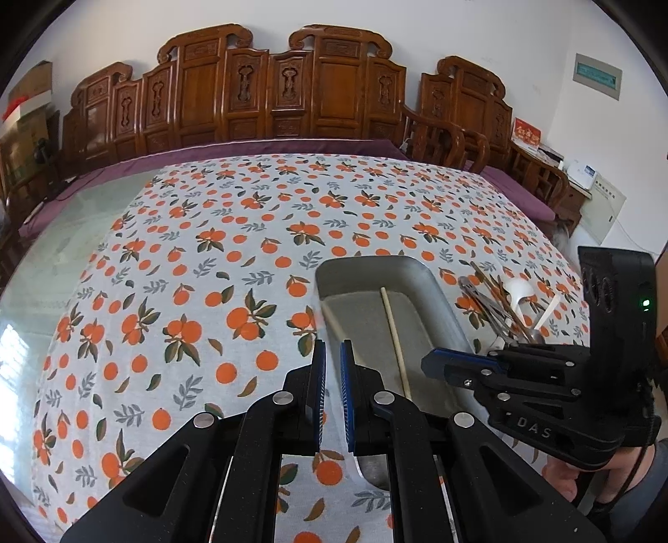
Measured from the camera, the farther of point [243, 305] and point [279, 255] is point [279, 255].
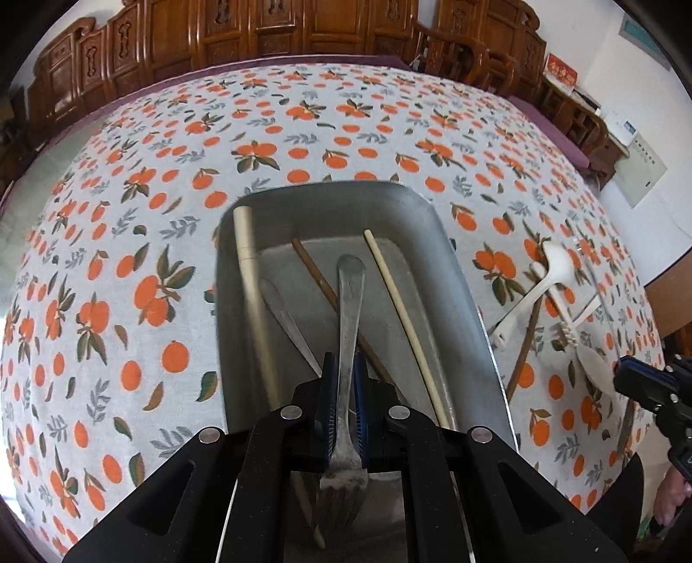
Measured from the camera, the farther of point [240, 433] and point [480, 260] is point [480, 260].
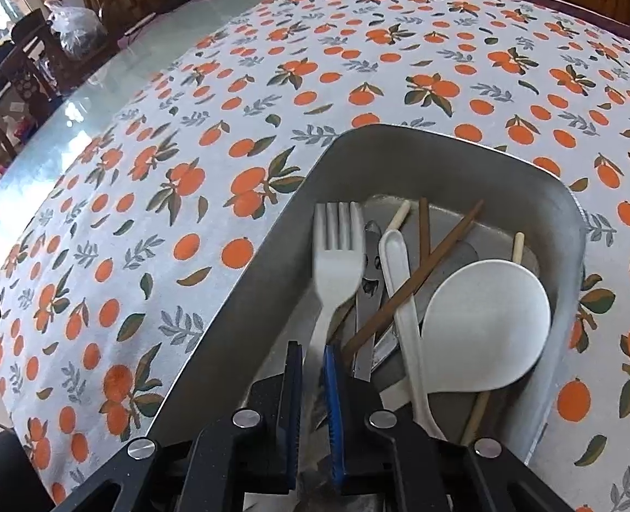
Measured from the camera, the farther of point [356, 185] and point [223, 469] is point [356, 185].
